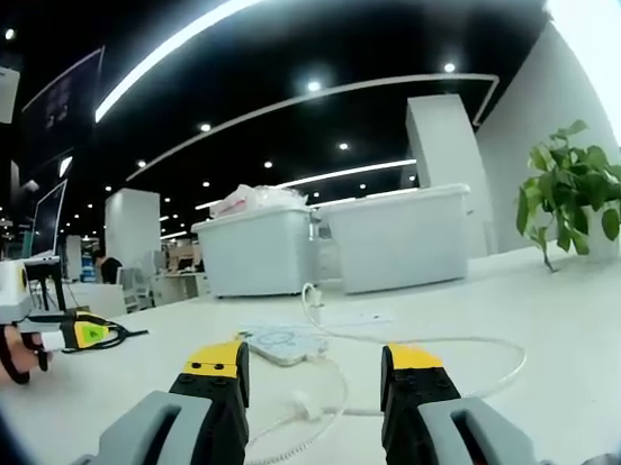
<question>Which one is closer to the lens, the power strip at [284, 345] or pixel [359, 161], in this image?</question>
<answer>The power strip at [284, 345]</answer>
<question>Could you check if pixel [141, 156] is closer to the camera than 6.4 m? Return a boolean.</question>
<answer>True</answer>
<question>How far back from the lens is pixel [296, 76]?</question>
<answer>2.50 m</answer>
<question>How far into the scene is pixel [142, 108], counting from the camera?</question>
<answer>2.34 m</answer>
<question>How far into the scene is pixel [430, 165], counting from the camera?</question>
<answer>2.46 m</answer>
